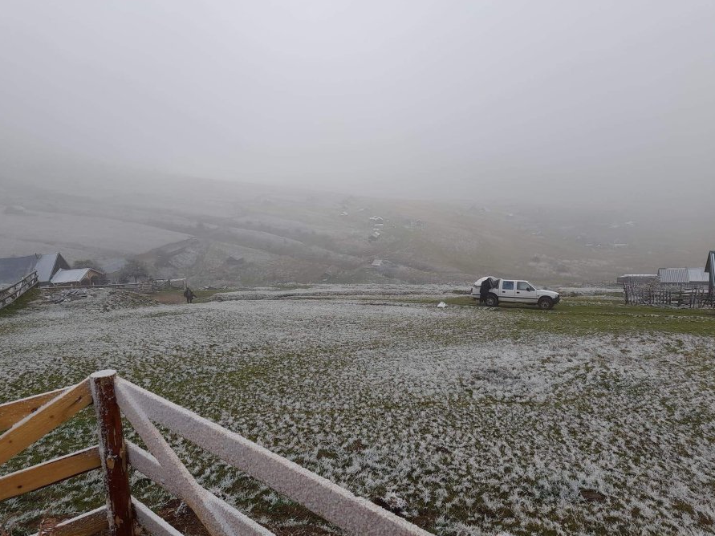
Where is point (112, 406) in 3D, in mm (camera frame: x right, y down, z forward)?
(-2269, 1287, 3242)

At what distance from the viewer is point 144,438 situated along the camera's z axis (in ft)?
9.51

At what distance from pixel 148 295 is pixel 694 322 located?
50903 millimetres

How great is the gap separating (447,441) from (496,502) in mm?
2060

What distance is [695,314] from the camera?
23.6 metres

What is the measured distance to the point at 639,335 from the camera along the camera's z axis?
54.8ft

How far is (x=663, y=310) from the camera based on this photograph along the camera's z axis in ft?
86.1

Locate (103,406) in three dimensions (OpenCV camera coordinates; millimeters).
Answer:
(-2319, 1270, 3200)

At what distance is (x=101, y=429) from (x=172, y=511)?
5.42 meters

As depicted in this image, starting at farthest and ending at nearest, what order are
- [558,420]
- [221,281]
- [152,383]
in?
[221,281]
[152,383]
[558,420]

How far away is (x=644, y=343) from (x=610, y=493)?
1062 cm

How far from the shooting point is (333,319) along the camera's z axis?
79.4ft

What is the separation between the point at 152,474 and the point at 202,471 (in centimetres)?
617

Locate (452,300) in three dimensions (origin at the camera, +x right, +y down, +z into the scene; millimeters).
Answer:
(9460, 3297, 34899)

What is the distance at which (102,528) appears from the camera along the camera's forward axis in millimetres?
3752

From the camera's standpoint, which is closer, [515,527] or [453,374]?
[515,527]

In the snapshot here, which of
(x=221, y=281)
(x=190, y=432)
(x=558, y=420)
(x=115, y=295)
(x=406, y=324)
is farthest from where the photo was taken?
(x=221, y=281)

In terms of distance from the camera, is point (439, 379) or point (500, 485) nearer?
point (500, 485)

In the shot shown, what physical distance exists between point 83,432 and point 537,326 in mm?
20852

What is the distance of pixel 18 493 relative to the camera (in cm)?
347

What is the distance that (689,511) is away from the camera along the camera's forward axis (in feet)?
24.5

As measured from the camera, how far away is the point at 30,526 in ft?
22.1
